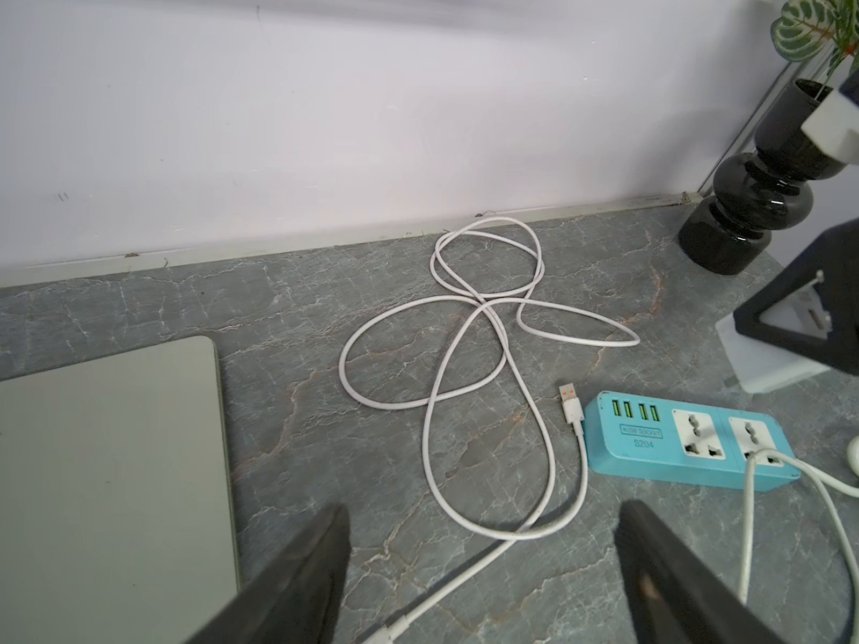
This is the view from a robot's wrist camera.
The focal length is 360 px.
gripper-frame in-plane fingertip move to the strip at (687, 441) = 15.8 centimeters right, then 11.1 centimeters down.
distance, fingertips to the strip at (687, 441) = 23.8 centimeters.
